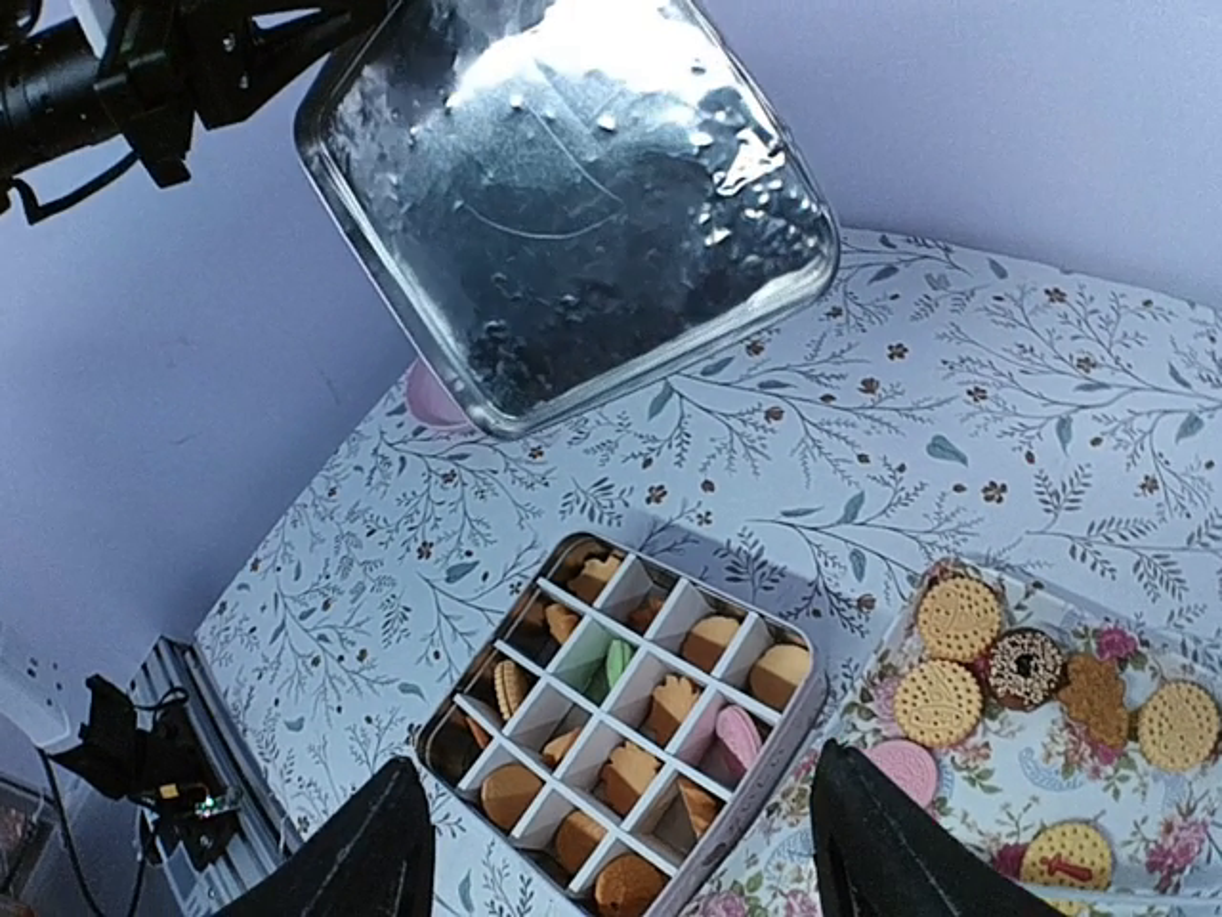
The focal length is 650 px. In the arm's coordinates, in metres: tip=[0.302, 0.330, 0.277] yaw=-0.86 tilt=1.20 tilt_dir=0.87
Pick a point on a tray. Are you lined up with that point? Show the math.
Tray: at (562, 702)
Spot straight below the gripper: (820, 869)
Gap right in the image ≈ -0.129 m
Gap up in the image ≈ 0.107 m
Image right, in the arm's axes = (cos(yaw), sin(yaw)) = (cos(-0.86), sin(-0.86)) = (0.652, -0.758)
Image up, in the arm's axes = (-sin(yaw), cos(yaw)) = (0.758, 0.652)
Move = gap right × image right + gap up × image up = -0.129 × (0.652, -0.758) + 0.107 × (0.758, 0.652) = (-0.003, 0.168) m
Goal = tip + move = (0.302, 0.330) + (-0.003, 0.168) = (0.299, 0.498) m
Length of the move = √((-0.003)² + 0.168²) = 0.168 m
Lined up (within 0.02 m)? 0.168 ≥ 0.02, so no
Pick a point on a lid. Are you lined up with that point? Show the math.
Lid: at (604, 272)
Spot straight below the gripper: (820, 869)
Gap right in the image ≈ -0.012 m
Gap up in the image ≈ 0.178 m
Image right, in the arm's axes = (cos(yaw), sin(yaw)) = (cos(-0.86), sin(-0.86)) = (0.652, -0.758)
Image up, in the arm's axes = (-sin(yaw), cos(yaw)) = (0.758, 0.652)
Move = gap right × image right + gap up × image up = -0.012 × (0.652, -0.758) + 0.178 × (0.758, 0.652) = (0.127, 0.125) m
Goal = tip + move = (0.302, 0.330) + (0.127, 0.125) = (0.429, 0.455) m
Length of the move = √(0.127² + 0.125²) = 0.178 m
Lined up (within 0.02 m)? 0.178 ≥ 0.02, so no
